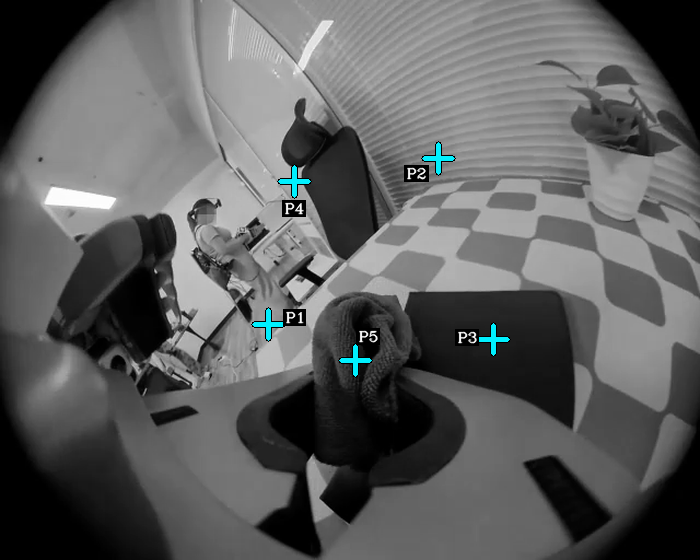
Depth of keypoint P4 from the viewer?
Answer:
106.0 cm.
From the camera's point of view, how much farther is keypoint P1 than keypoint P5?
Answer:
189.5 cm.
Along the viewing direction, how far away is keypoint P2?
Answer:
36.0 cm.
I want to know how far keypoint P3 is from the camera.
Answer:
10.0 cm.
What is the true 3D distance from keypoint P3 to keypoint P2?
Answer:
47.5 cm.
